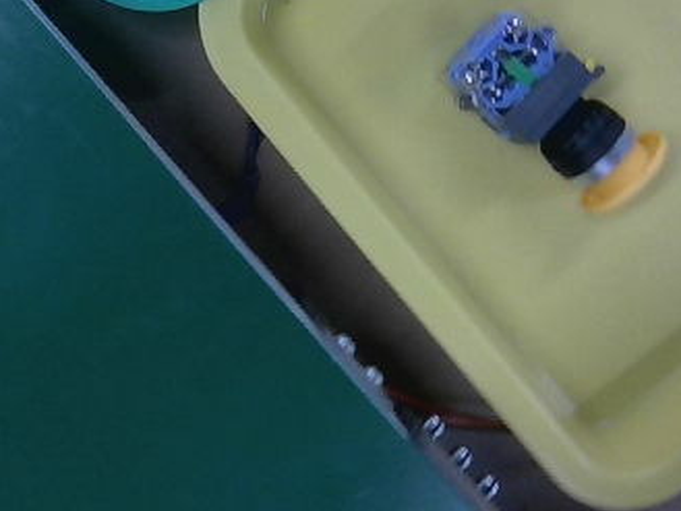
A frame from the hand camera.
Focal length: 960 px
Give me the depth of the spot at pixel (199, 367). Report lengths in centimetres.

about 31.0 cm

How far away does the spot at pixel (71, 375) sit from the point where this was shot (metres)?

about 0.302 m

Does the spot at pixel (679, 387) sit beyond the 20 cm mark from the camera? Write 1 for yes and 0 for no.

1

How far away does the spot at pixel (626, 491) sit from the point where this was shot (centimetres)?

about 36.4 cm

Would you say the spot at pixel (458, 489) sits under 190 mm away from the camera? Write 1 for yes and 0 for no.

0

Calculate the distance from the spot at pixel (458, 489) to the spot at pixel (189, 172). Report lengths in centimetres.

about 15.2 cm

